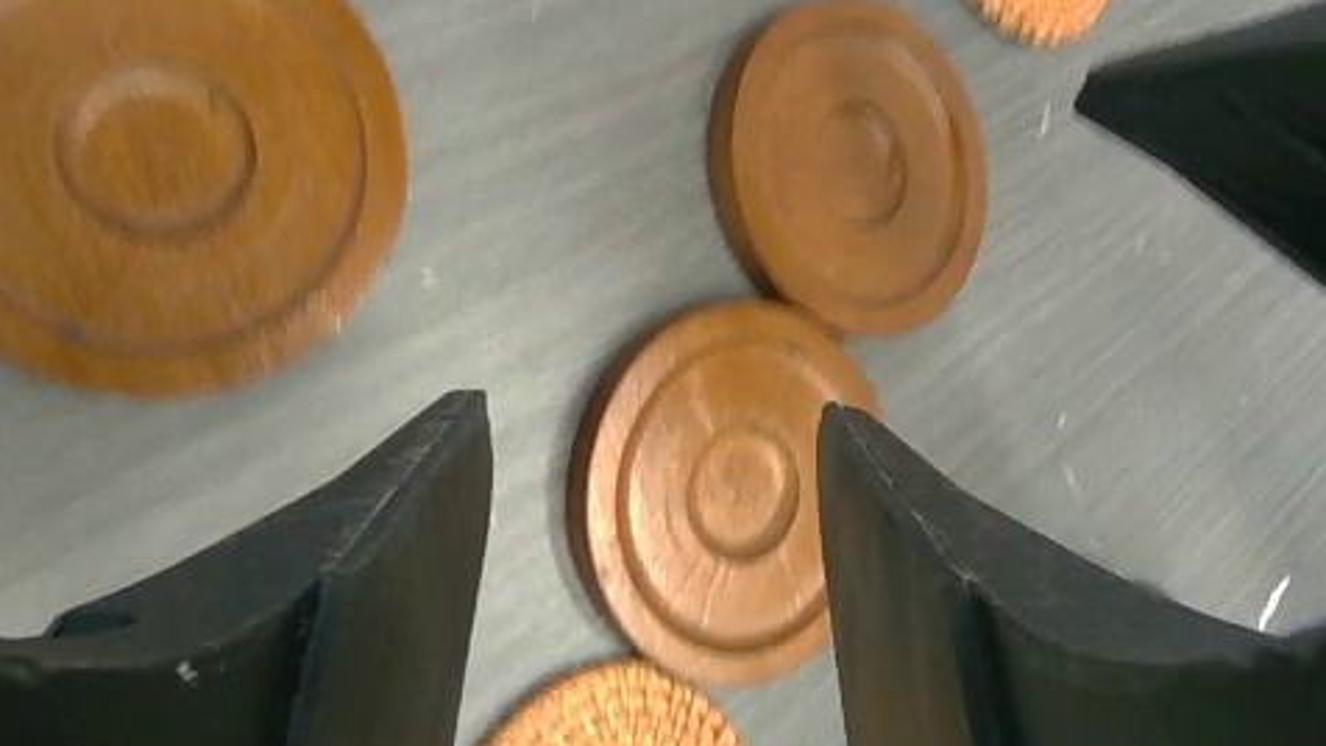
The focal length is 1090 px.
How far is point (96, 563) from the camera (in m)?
0.230
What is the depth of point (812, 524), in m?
0.328
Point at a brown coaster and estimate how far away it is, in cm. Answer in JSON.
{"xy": [129, 137], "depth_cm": 23.2}
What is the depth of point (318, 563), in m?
0.086
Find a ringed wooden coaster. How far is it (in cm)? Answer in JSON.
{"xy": [695, 499], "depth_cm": 30.6}
